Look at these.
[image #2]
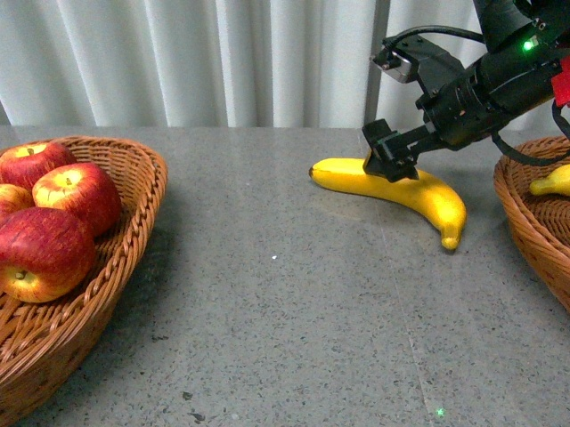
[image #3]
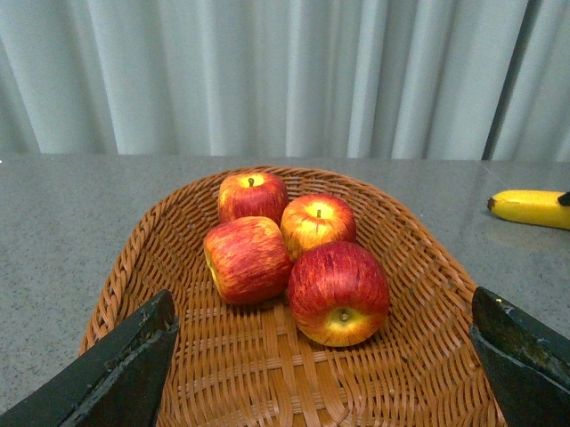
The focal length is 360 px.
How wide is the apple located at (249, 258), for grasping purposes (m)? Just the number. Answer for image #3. 0.06
